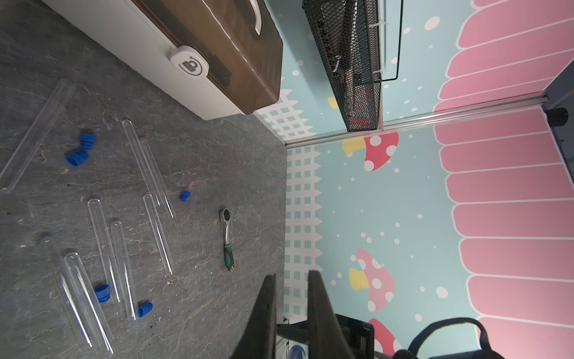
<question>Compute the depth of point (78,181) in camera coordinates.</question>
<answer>11.1 in.</answer>
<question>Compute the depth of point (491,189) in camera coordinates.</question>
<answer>26.4 in.</answer>
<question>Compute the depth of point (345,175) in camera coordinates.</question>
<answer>35.0 in.</answer>
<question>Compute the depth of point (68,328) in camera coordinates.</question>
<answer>10.2 in.</answer>
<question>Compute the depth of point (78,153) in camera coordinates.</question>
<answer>10.9 in.</answer>
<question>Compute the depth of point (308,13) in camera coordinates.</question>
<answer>11.3 in.</answer>
